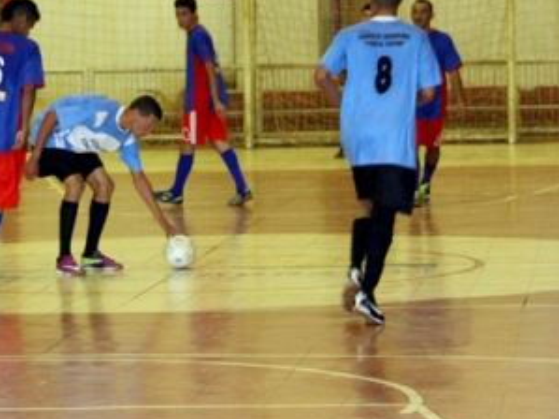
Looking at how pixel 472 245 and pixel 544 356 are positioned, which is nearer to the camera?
pixel 544 356

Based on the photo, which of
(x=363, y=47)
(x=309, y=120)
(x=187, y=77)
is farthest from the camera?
(x=309, y=120)

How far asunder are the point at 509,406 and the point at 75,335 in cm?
361

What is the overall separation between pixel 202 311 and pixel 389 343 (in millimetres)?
1977

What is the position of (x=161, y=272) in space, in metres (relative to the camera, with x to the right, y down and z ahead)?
(-0.85, 0.45, 16.97)

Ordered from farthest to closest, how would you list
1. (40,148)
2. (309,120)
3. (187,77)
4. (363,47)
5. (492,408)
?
(309,120) > (187,77) > (40,148) > (363,47) > (492,408)

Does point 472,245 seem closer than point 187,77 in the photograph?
Yes

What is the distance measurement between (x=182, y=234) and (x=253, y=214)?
215 inches

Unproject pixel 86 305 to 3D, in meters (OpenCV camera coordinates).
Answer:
(-1.23, 0.62, 14.94)

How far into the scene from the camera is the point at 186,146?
23649 mm

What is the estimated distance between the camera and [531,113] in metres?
36.3

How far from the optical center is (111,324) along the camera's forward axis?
13951mm

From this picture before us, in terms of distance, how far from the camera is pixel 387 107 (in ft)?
45.4

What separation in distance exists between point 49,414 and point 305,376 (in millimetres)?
1563

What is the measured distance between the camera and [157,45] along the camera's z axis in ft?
123

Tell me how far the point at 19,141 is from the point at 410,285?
3118 millimetres

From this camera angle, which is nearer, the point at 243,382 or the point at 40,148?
the point at 243,382

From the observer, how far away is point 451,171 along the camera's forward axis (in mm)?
28315

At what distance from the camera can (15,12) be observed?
16791 mm

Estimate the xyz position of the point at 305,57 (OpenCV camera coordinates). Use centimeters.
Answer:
(41, -238, 3645)

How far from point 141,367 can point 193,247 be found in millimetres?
6161

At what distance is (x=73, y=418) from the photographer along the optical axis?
10.5 metres

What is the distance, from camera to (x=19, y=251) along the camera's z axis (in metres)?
18.8
